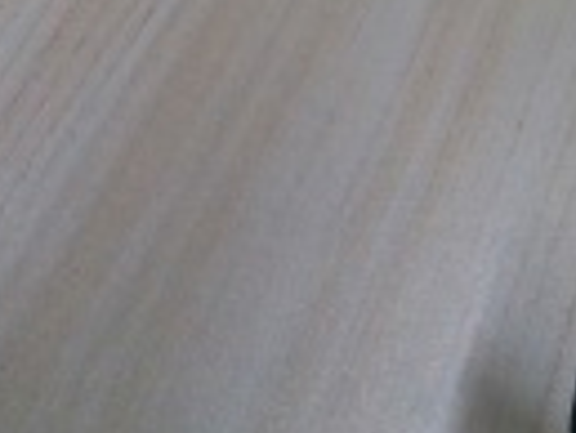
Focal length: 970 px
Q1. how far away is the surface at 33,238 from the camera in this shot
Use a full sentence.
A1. The camera is separated from the surface at 33,238 by 4.3in.

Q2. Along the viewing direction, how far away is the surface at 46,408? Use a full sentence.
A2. The camera's distance to the surface at 46,408 comes out to 4.0in.

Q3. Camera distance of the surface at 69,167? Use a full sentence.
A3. The surface at 69,167 is at a depth of 4.5in.

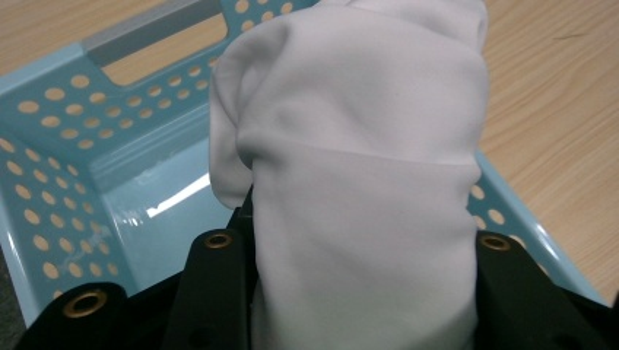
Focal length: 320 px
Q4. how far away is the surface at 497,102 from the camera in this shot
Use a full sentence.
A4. The camera is separated from the surface at 497,102 by 10.1in.

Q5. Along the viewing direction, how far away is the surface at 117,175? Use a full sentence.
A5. The camera's distance to the surface at 117,175 comes out to 9.2in.

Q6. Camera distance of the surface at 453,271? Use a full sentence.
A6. The surface at 453,271 is at a depth of 2.5in.

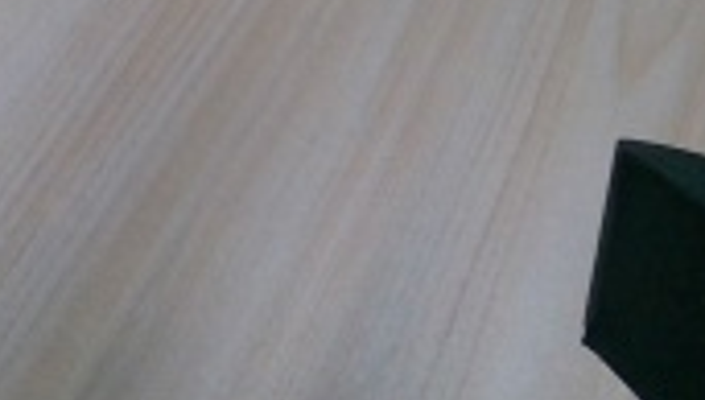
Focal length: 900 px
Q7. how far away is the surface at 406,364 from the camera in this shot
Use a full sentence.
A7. The camera is separated from the surface at 406,364 by 5.9in.

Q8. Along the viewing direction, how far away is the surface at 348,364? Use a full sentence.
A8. The camera's distance to the surface at 348,364 comes out to 5.8in.

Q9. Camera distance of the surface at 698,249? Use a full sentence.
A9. The surface at 698,249 is at a depth of 3.5in.

